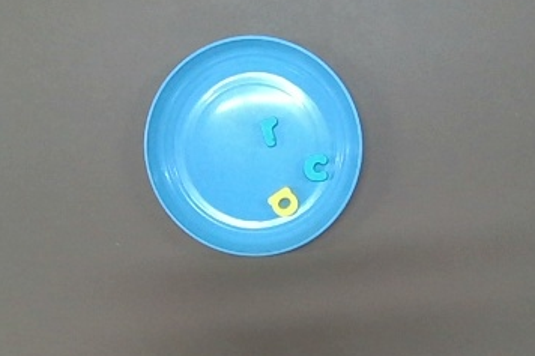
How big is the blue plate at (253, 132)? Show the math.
Physical size ≈ 19.8 cm
Edges: (253, 36), (253, 254)
Apparent size = 254 - 36 = 218 px
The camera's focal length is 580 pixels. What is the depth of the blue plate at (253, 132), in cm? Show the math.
Distance from the camera = focal length × physical size / apparent size = 580 × 19.8 / 218 = 52.7 cm
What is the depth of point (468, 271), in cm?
55.3
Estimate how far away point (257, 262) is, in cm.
56.6
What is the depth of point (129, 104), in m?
0.551
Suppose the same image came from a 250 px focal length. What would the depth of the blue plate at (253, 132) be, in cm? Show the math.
Distance from the camera = focal length × physical size / apparent size = 250 × 19.8 / 218 = 22.7 cm
